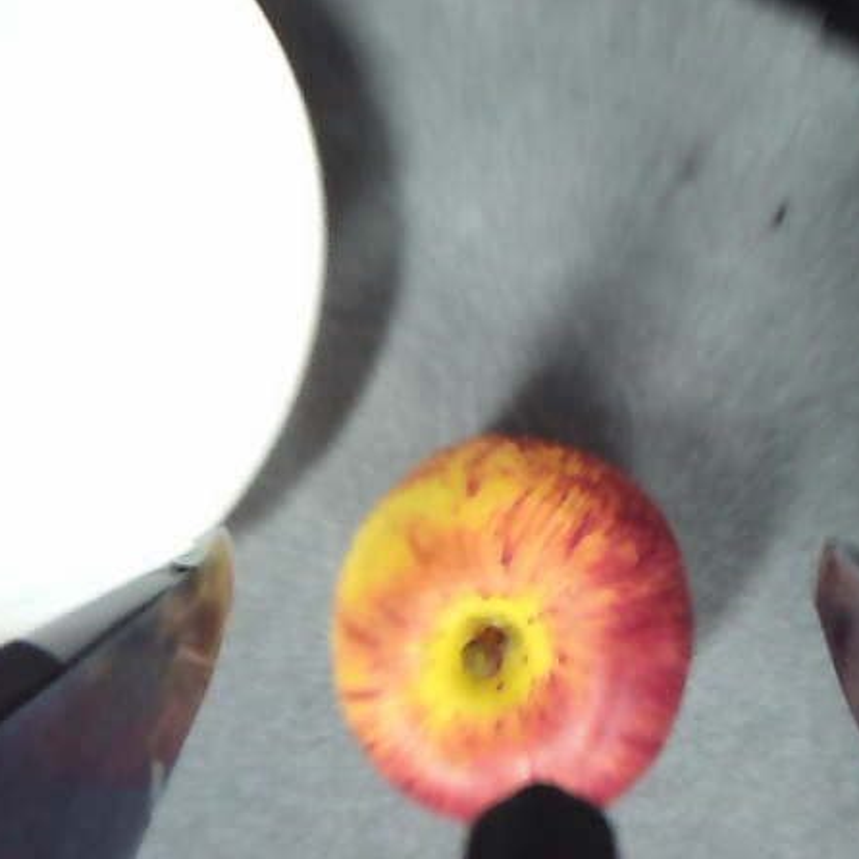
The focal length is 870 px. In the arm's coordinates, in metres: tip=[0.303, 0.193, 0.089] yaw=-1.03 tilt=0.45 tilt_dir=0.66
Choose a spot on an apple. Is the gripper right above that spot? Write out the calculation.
Apple: at (513, 619)
Where the gripper would land: (531, 552)
Offset right in the image ≈ -0.004 m
Offset up in the image ≈ -0.012 m
Image right, in the arm's axes = (cos(yaw), sin(yaw)) = (cos(-1.03), sin(-1.03)) = (0.515, -0.857)
Image up, in the arm's axes = (-sin(yaw), cos(yaw)) = (0.857, 0.515)
Move = offset right × image right + offset up × image up = -0.004 × (0.515, -0.857) + (-0.012) × (0.857, 0.515) = (-0.012, -0.003) m
Target = tip + move = (0.303, 0.193) + (-0.012, -0.003) = (0.291, 0.190) m
Length of the move = √((-0.012)² + (-0.003)²) = 0.012 m
Lined up (within 0.02 m)? 0.012 < 0.02, so yes
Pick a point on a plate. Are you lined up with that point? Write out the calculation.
Plate: at (70, 282)
Where the gripper would land: (531, 552)
Offset right in the image ≈ -0.120 m
Offset up in the image ≈ 0.059 m
Image right, in the arm's axes = (cos(yaw), sin(yaw)) = (cos(-1.03), sin(-1.03)) = (0.515, -0.857)
Image up, in the arm's axes = (-sin(yaw), cos(yaw)) = (0.857, 0.515)
Move = offset right × image right + offset up × image up = -0.120 × (0.515, -0.857) + 0.059 × (0.857, 0.515) = (-0.011, 0.133) m
Target = tip + move = (0.303, 0.193) + (-0.011, 0.133) = (0.292, 0.326) m
Length of the move = √((-0.011)² + 0.133²) = 0.133 m
Lined up (within 0.02 m)? 0.133 ≥ 0.02, so no
